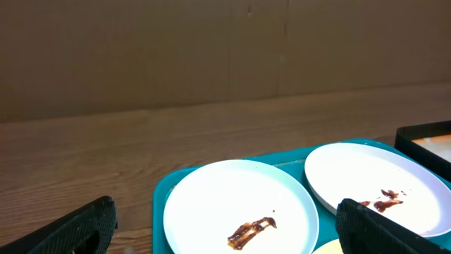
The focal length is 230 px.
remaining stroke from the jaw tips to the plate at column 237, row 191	189 mm
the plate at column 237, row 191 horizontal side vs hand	right
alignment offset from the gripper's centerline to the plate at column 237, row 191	15 mm right; 159 mm down
